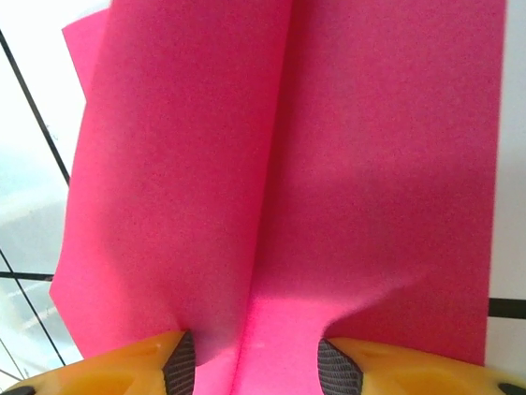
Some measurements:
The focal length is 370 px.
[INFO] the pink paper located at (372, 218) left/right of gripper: right
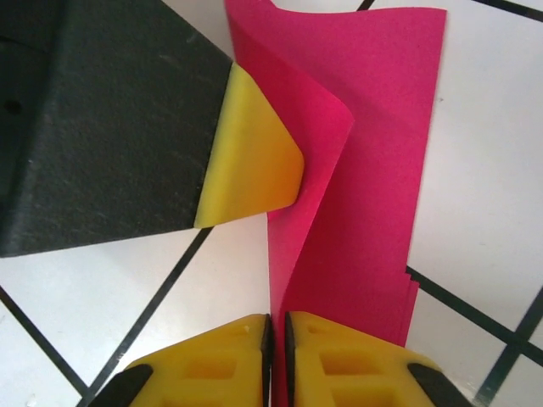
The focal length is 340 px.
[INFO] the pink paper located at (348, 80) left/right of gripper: right
